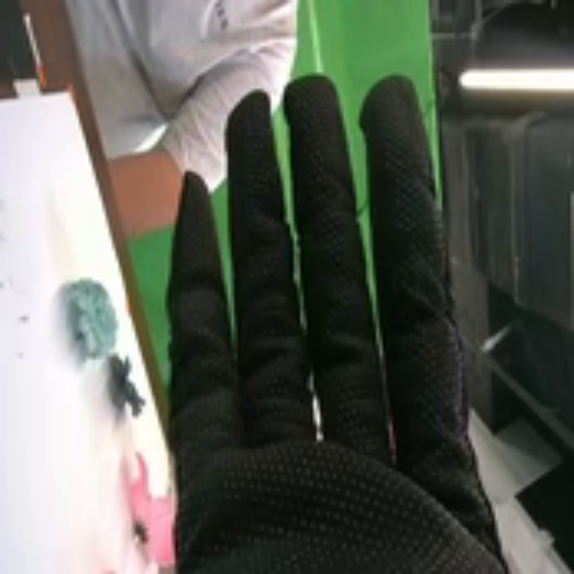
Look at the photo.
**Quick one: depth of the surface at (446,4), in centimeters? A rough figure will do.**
approximately 238cm

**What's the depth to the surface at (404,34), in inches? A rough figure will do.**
approximately 53in

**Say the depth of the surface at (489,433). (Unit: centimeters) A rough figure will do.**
approximately 273cm

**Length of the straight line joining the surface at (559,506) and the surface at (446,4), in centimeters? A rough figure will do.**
approximately 196cm

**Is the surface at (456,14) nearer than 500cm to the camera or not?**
yep

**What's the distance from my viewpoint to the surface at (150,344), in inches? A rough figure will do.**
approximately 20in

